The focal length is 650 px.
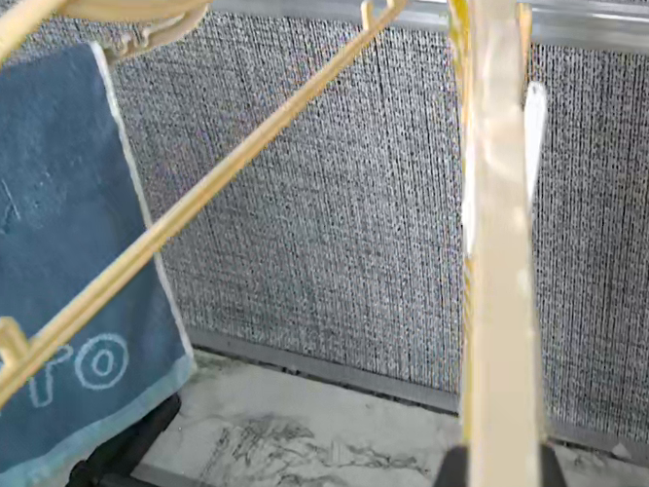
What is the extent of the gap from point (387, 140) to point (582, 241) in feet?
0.722

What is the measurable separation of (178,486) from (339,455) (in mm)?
171

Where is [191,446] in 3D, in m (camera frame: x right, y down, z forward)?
(-0.135, 0.205, 0.864)

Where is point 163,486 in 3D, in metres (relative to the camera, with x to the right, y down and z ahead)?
(-0.156, 0.234, 0.835)

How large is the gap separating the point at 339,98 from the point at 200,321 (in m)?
0.452

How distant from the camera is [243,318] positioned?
3.212 ft

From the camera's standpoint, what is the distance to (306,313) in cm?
90.9

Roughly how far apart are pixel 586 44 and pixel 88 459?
2.198 feet

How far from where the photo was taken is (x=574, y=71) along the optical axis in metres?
0.517

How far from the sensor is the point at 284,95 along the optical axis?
0.705 m

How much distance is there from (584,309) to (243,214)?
1.388 feet

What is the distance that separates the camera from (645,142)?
0.521m

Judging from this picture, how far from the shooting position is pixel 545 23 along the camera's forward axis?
1.575 ft

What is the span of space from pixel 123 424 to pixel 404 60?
37.0 cm

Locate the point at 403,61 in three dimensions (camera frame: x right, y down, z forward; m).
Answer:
(0.075, -0.161, 0.607)

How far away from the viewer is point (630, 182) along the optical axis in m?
0.552

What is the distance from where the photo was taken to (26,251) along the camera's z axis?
516mm

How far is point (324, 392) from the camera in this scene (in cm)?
87.7
